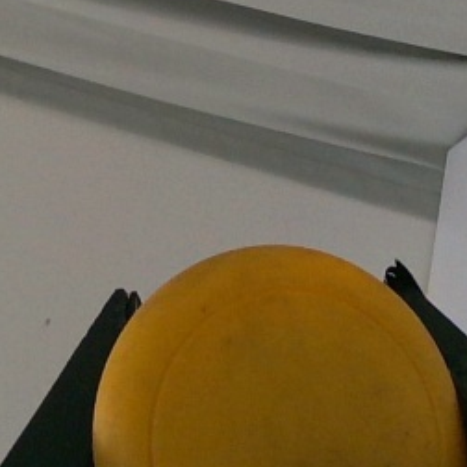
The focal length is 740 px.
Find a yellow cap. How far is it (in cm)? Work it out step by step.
Position in the image: (275, 429)
Edges: (97, 407), (456, 407)
Span in the image = 456 - 97 = 359 px
Real span ~ 3.5 cm
Depth = focal length * real span / span in the image = 740 * 3.5 / 359 = 7.2 cm
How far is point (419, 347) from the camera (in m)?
0.07
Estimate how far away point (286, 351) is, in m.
0.07
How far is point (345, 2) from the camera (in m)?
0.63
